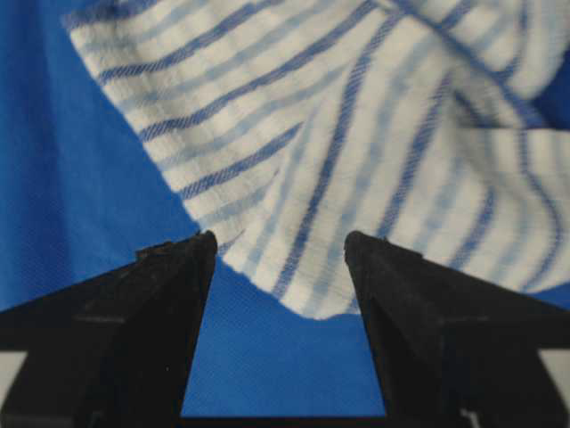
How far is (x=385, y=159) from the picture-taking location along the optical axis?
21.5cm

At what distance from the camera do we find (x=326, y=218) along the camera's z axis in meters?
0.216

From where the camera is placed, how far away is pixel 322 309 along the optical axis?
216mm

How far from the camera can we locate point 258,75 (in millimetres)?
220

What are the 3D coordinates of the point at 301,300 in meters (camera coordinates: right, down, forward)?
(0.007, 0.029, 0.216)

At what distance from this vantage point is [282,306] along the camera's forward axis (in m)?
0.219

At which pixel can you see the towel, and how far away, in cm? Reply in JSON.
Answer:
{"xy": [356, 152], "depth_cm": 21.6}

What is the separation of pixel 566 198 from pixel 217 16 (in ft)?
0.484

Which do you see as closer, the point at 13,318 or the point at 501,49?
the point at 13,318

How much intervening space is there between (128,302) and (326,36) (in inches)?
6.19

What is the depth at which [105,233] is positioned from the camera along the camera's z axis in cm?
22.0

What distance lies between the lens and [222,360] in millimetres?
218

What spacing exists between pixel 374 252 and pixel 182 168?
4.35 inches

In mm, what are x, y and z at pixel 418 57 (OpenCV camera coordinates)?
(51, -62, 217)

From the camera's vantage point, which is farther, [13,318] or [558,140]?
[558,140]

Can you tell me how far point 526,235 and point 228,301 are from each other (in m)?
0.112

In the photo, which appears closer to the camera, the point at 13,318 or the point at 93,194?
the point at 13,318

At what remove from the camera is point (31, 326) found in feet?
0.269
